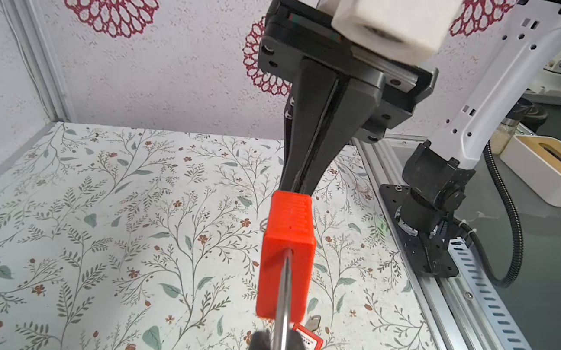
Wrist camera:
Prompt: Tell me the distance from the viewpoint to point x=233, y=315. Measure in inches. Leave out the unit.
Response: 14.7

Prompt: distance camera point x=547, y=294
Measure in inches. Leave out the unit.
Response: 17.9

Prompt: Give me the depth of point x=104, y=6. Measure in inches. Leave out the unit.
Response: 23.6

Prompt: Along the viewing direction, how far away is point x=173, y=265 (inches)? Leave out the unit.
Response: 16.5

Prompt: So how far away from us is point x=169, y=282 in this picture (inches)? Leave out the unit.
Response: 15.6

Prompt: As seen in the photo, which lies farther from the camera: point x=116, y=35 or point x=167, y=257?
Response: point x=116, y=35

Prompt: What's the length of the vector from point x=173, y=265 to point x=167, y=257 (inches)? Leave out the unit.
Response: 0.6

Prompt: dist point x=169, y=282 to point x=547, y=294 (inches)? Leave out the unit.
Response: 22.5

